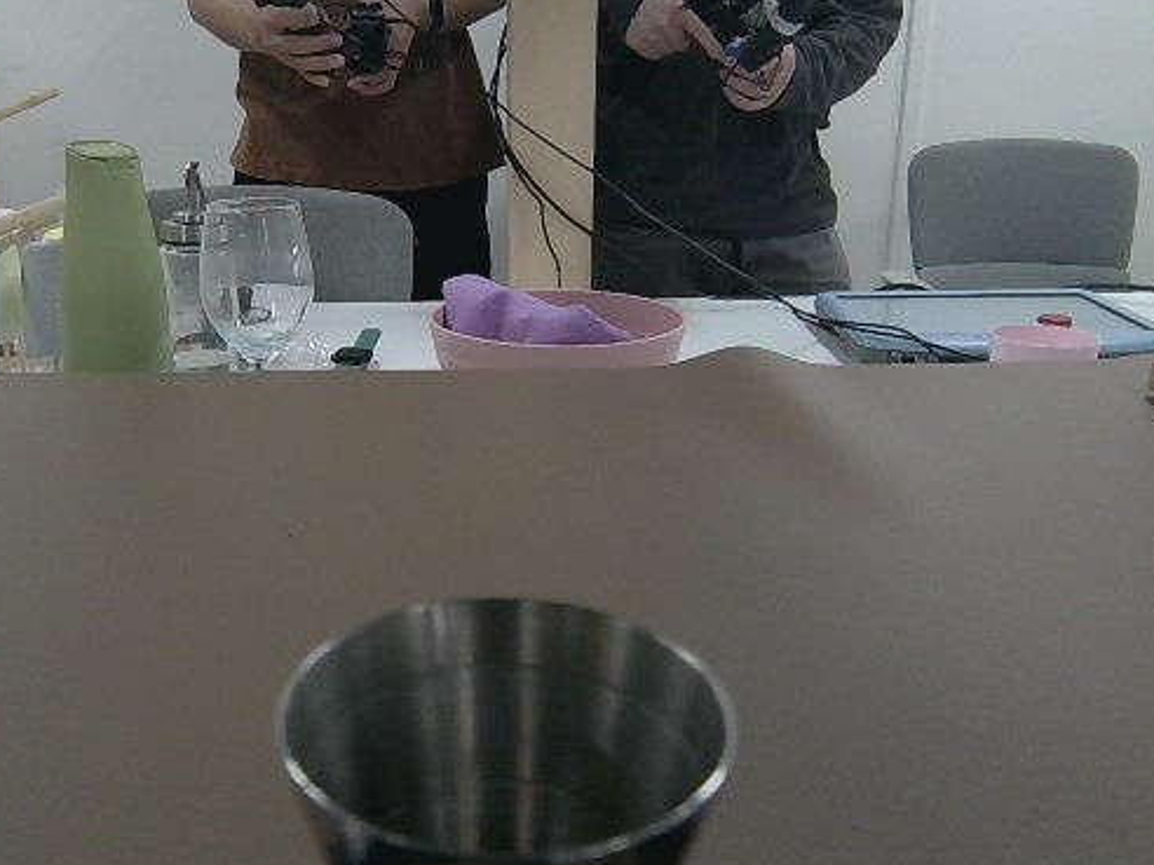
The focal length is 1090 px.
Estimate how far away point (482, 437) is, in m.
0.546
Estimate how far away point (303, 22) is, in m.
1.481
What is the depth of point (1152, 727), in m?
0.305
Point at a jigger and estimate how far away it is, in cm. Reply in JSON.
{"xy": [507, 765], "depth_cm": 15.2}
